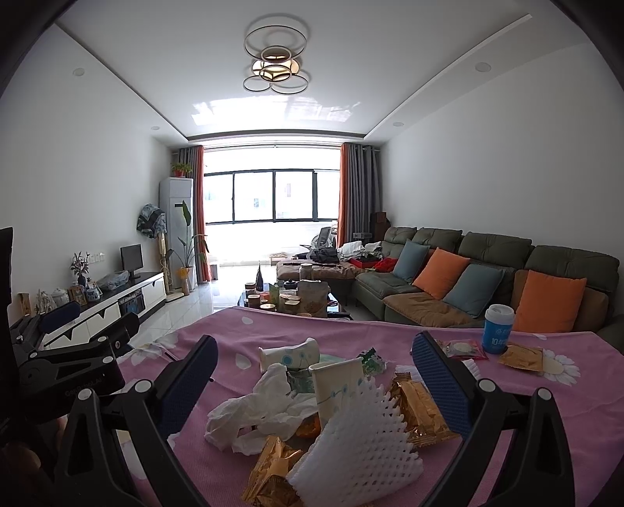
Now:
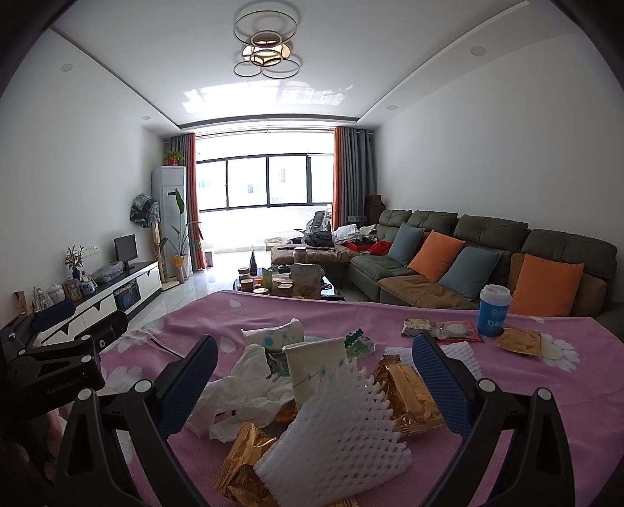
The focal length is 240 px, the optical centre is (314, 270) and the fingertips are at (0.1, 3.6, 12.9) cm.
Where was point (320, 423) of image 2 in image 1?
[345, 436]
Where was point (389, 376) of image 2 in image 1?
[401, 393]
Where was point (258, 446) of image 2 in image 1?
[285, 458]
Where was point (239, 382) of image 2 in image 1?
[261, 398]
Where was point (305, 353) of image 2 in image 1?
[330, 373]
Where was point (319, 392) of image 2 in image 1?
[342, 408]
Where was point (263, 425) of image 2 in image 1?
[285, 439]
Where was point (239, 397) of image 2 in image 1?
[261, 413]
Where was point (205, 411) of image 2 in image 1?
[229, 426]
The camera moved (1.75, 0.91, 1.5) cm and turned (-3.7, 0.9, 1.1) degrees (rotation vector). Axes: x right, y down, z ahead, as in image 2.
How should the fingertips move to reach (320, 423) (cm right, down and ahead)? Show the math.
Same point in image 1: (345, 436)
Lens distortion: too large to triangulate
Depth by eye ≈ 13.0 cm
Right of the camera ≈ 0.4 cm
Down from the camera ≈ 9.8 cm
Offset = (right, down, depth) − fingertips = (0.4, 9.8, 13.0) − (0.1, 3.6, 12.9) = (0.3, 6.2, 0.1) cm
Between the fingers? no
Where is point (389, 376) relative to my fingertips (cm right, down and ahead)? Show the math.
Same point in image 1: (401, 393)
Lens distortion: too large to triangulate
Depth by eye ≈ 21.3 cm
Right of the camera ≈ 7.4 cm
Down from the camera ≈ 10.6 cm
Offset = (right, down, depth) − fingertips = (7.4, 10.6, 21.3) − (0.1, 3.6, 12.9) = (7.3, 7.0, 8.4) cm
Between the fingers? no
